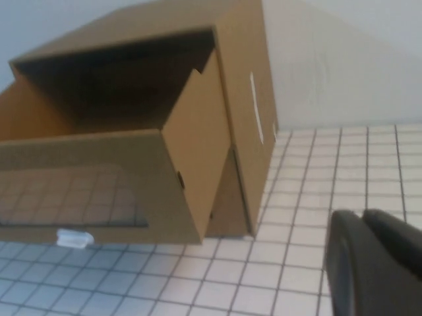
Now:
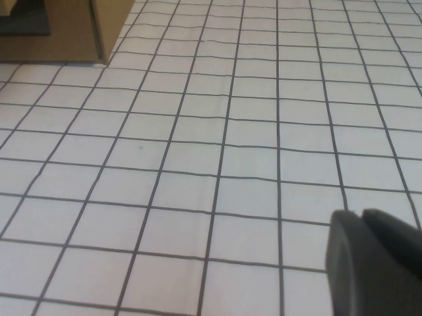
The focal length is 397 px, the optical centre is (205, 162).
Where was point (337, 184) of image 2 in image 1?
out of view
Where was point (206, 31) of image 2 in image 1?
[335, 198]
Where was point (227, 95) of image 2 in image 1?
hidden
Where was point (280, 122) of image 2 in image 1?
hidden
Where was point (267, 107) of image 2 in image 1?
hidden
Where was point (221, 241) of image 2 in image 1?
out of view
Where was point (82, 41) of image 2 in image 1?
[236, 222]
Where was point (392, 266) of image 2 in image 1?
on the gripper
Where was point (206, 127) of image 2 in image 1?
hidden
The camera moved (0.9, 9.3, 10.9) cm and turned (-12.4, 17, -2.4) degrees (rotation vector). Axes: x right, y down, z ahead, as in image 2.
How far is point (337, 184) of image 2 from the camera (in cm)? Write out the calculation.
Same point in image 1: out of view, so can't triangulate
Depth by eye ≈ 30.6 cm
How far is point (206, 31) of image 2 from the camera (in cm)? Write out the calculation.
Same point in image 1: (335, 198)
Lens distortion: small
With the camera's turn undone = (335, 198) rotated by (12.4, -17, 2.4) degrees = (213, 114)
Parallax in y = 114 − 31 = 83 px
Pixels from centre = 114 − 162 = -48 px
Depth = (focal length × move down − pixels from centre × move ahead) ÷ parallax = (397 × 9.3 − (-48) × 10.9) ÷ 83 = (3692.1 − (-523.2)) ÷ 83 = 4215.3 ÷ 83 = 50.8 cm
